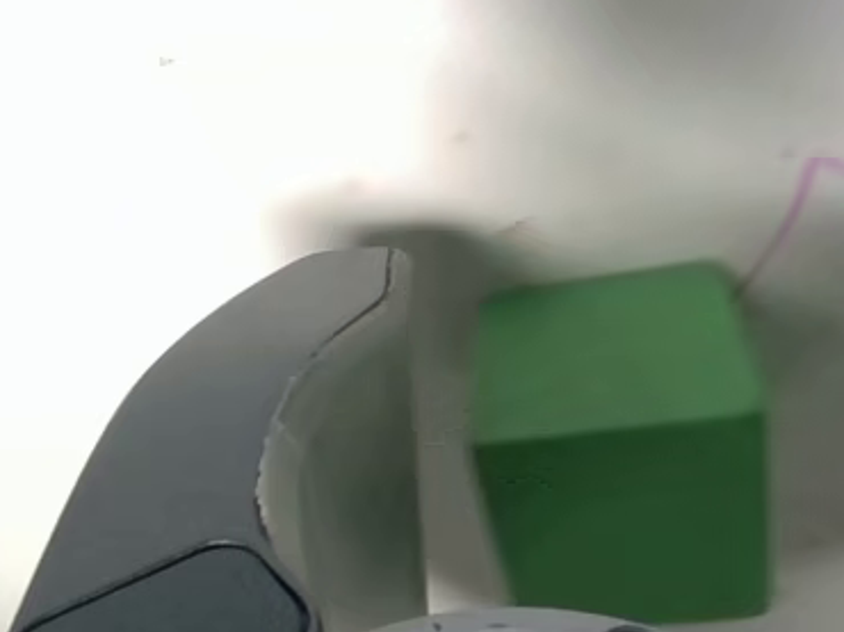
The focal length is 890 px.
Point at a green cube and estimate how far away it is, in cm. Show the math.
Pixel: (617, 391)
Edges: (475, 450), (765, 440)
Apparent span = √((765 - 475)² + (450 - 440)²) = 290 px
Real span ≈ 3.8 cm
Depth = focal length × real span / apparent span = 890 × 3.8 / 290 = 11.7 cm
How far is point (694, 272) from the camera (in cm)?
14.2
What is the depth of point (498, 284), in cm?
15.1
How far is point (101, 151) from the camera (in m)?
0.15
